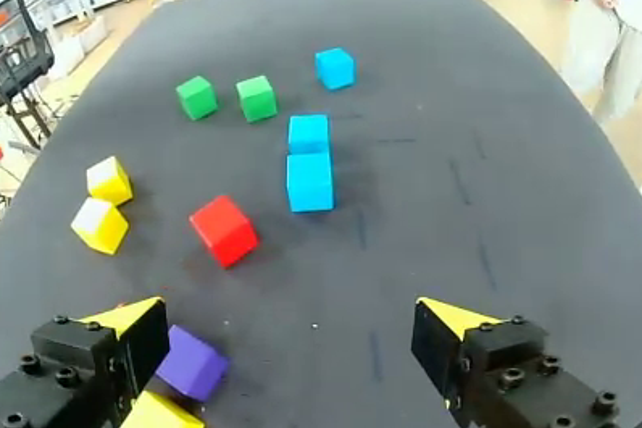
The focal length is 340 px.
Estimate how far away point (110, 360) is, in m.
0.07
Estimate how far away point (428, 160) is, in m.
0.27
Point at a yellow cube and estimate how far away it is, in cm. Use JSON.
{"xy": [100, 223], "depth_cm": 22.1}
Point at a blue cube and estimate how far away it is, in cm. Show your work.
Location: (312, 191)
Endpoints: (308, 153), (312, 210)
Size in pixels = √((312 - 308)² + (210 - 153)²) = 57 px
Actual size ≈ 4.0 cm
Depth = focal length × actual size / size in pixels = 340 × 4.0 / 57 = 23.9 cm
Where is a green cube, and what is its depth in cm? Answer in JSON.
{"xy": [257, 99], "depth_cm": 30.7}
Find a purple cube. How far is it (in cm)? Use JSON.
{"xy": [192, 369], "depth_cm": 15.0}
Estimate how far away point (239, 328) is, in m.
0.19
